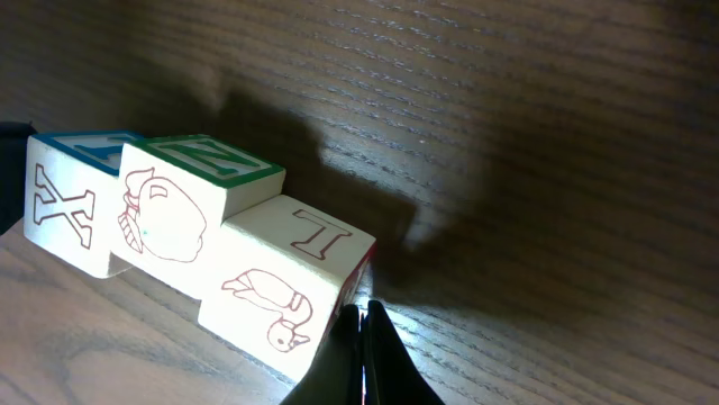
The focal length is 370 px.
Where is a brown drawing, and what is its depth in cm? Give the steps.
Pixel: (258, 286)
Edges: (246, 272), (307, 342)
Span in pixels = sqrt((307 - 246)^2 + (342 - 272)^2) = 93 px
Actual span: about 2.0 cm
Distance from the camera = focal length * actual span / span in pixels = 370 * 2.0 / 93 = 8.0 cm
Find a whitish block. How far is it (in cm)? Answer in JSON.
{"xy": [293, 253], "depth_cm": 7.8}
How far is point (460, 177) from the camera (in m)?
0.090
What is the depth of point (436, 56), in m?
0.086
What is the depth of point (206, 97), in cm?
10.7
